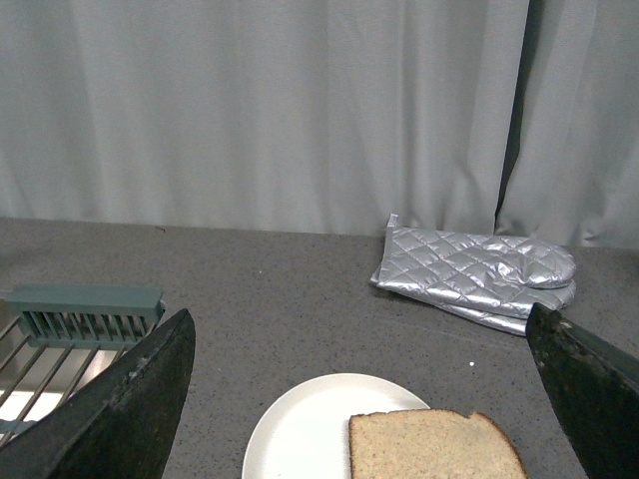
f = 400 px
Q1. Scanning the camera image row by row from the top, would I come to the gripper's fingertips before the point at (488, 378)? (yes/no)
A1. Yes.

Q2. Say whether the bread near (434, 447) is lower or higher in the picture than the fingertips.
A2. The bread near (434, 447) is lower in the picture.

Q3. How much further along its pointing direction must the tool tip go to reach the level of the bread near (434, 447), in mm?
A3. Something like 125 mm.

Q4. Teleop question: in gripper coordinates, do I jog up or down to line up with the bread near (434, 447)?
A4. Go down.

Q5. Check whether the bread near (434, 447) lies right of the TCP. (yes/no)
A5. Yes.

